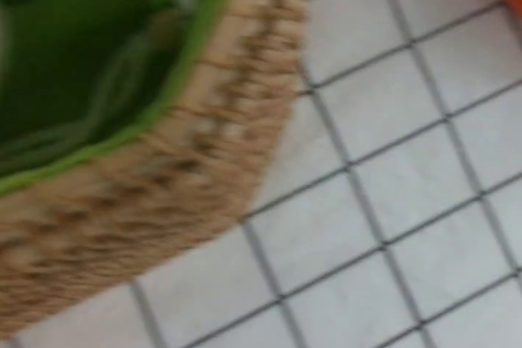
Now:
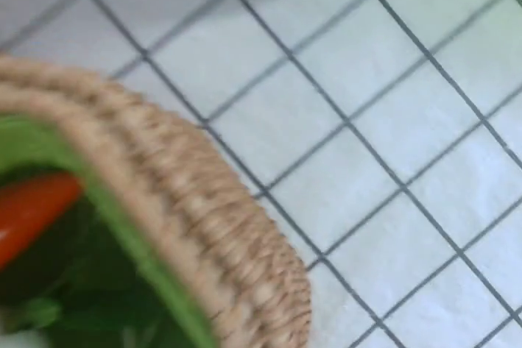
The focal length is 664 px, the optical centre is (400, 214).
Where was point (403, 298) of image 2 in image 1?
[378, 149]
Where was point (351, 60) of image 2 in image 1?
out of view
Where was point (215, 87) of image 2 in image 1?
out of view
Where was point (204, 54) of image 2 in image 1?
out of view
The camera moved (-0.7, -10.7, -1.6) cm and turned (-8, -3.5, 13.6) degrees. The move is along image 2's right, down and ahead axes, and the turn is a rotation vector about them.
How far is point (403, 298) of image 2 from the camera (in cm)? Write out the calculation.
Same point in image 1: (378, 149)
Lens distortion: small
Without the rotation = (378, 149) rotated by (8, 3.5, -13.6) degrees = (392, 57)
Shift in y = 57 − 298 = -241 px
Pixels from centre = 57 − 214 = -157 px
Depth = (focal length × move down − pixels from centre × move ahead) ÷ shift = (664 × (-10.7) − (-157) × (-1.6)) ÷ (-241) = (-7104.8 − 251.2) ÷ (-241) = -7356 ÷ (-241) = 30.5 cm
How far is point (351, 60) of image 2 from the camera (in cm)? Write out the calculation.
Same point in image 1: out of view, so can't triangulate
Estimated depth ≈ 31.2 cm
